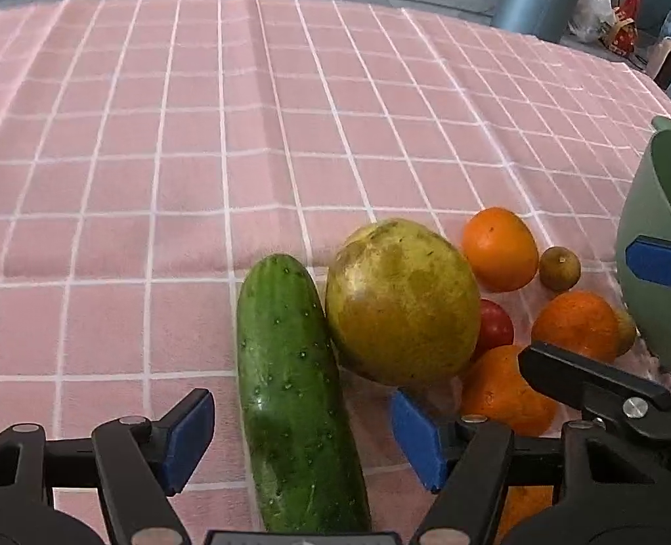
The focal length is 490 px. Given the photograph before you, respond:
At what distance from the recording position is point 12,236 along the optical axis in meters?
0.21

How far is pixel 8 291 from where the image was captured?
0.628 ft

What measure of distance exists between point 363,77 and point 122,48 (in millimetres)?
191

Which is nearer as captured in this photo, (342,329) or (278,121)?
(342,329)

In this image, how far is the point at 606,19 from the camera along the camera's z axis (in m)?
1.66

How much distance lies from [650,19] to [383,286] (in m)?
2.73

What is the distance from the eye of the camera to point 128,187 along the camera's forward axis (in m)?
0.24

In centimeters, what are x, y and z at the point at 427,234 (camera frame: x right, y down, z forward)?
(3.4, -1.4, 18.0)

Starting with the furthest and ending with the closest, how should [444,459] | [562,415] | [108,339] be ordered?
[562,415]
[108,339]
[444,459]

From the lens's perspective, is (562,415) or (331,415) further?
(562,415)

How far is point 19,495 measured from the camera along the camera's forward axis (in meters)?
0.06

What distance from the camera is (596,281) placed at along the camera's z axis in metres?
0.27

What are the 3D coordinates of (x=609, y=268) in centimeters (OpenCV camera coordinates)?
(17.9, -0.3, 28.4)

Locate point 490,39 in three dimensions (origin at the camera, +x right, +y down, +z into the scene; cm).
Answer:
(17.0, -25.1, 46.7)

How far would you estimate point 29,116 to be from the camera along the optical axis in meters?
0.27

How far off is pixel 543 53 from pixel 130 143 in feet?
1.50

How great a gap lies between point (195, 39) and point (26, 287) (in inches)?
9.89

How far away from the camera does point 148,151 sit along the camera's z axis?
0.865ft

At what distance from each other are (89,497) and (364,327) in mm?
119

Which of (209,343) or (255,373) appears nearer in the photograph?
(255,373)

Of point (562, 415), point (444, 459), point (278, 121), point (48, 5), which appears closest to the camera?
point (444, 459)

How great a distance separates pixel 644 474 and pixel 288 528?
0.11 meters

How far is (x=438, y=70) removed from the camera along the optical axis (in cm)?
39.0
